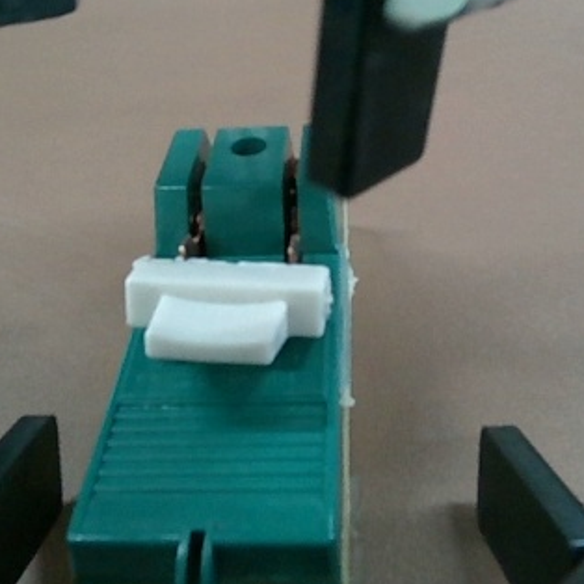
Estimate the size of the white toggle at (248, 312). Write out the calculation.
Physical span ≈ 3.8 cm
Edges: (128, 306), (328, 317)
Apparent span = √((328 - 128)² + (317 - 306)²) = 200 px
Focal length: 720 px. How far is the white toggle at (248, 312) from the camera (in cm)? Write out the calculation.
Distance from the camera = focal length · physical span / apparent span = 720 · 3.8 / 200 = 13.7 cm
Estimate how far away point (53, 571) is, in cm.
13.9
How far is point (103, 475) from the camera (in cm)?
12.0
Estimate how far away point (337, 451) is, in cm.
12.1
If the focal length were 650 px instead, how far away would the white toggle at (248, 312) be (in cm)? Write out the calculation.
Distance from the camera = focal length · physical span / apparent span = 650 · 3.8 / 200 = 12.3 cm
